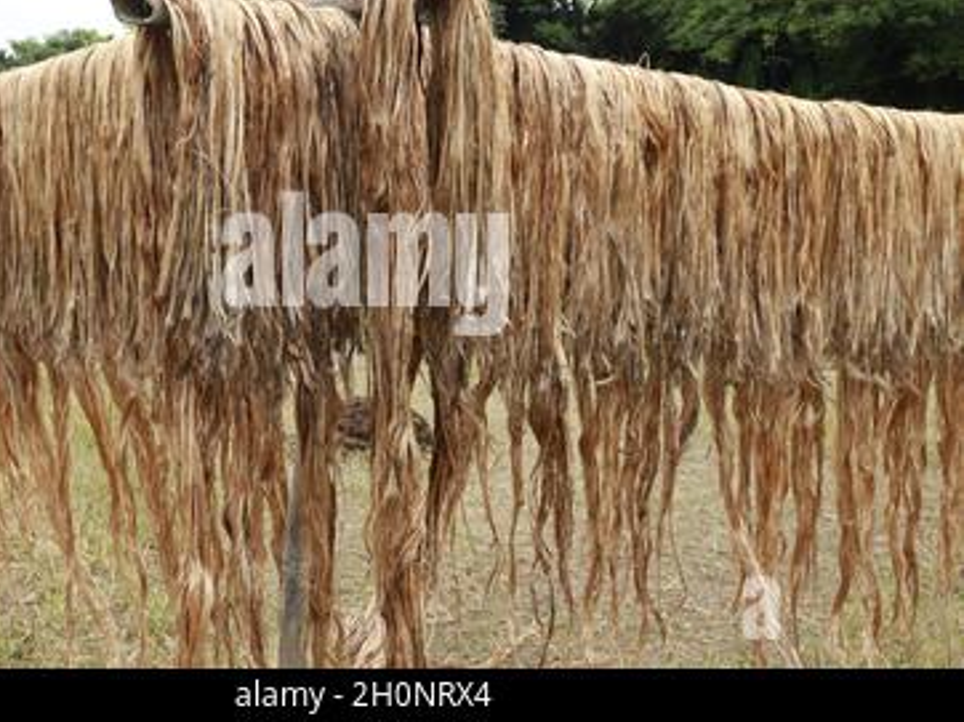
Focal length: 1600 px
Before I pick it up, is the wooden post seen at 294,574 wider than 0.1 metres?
no
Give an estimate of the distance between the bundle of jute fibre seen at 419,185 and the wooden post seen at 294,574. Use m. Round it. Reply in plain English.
They're about 1.1 metres apart.
